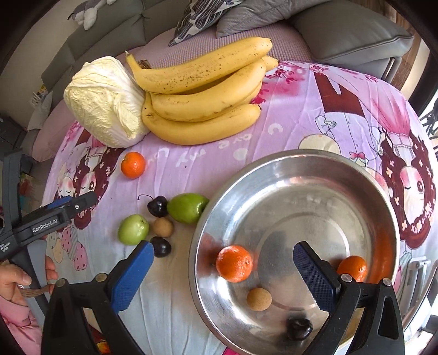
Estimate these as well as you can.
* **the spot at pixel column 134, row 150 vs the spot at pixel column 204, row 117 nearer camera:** The spot at pixel column 204, row 117
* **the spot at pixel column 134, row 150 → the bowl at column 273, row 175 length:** 23.6cm
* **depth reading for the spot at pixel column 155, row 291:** 18.4cm
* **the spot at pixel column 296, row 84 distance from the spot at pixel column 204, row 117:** 18.1cm
